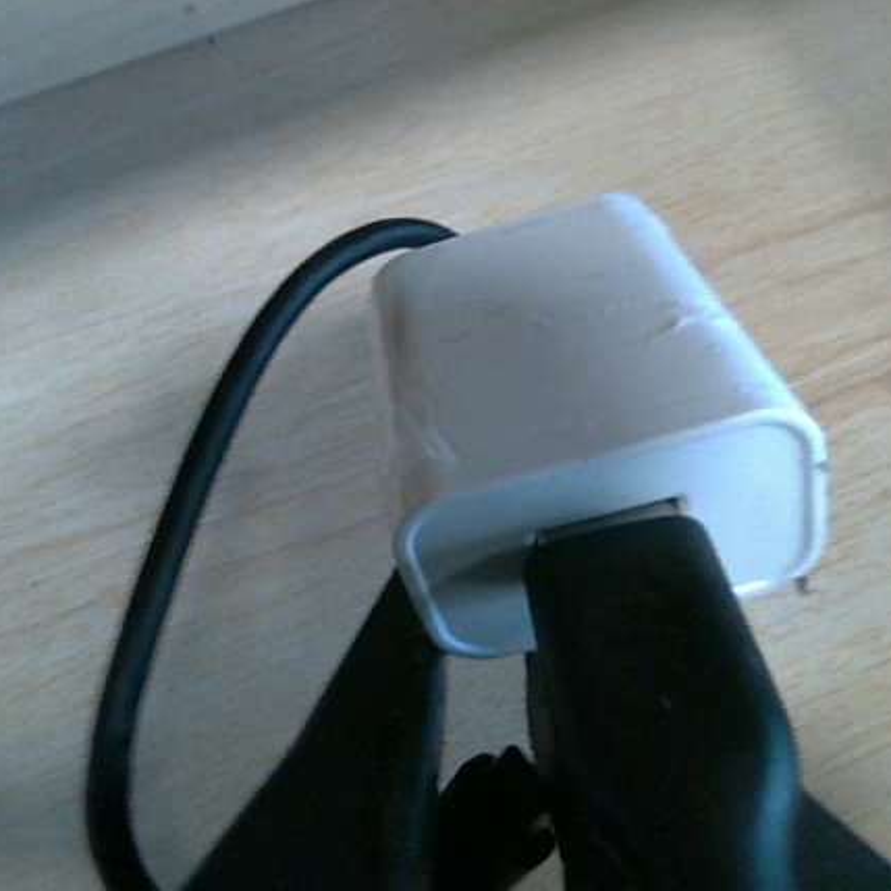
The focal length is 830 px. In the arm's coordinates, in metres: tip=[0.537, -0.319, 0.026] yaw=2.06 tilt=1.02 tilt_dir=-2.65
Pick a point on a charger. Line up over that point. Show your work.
Charger: at (576, 372)
Going straight down, the gripper lands at: (460, 578)
Gap right in the image ≈ 0.009 m
Gap up in the image ≈ 0.011 m
Image right, in the arm's axes = (cos(yaw), sin(yaw)) = (cos(2.06), sin(2.06)) = (-0.470, 0.883)
Image up, in the arm's axes = (-sin(yaw), cos(yaw)) = (-0.883, -0.470)
Move = gap right × image right + gap up × image up = 0.009 × (-0.470, 0.883) + 0.011 × (-0.883, -0.470) = (-0.014, 0.003) m
Goal = tip + move = (0.537, -0.319) + (-0.014, 0.003) = (0.523, -0.316) m
Distance to move = √((-0.014)² + 0.003²) = 0.014 m
Already lined up (within 0.02 m)? 0.014 < 0.02, so yes
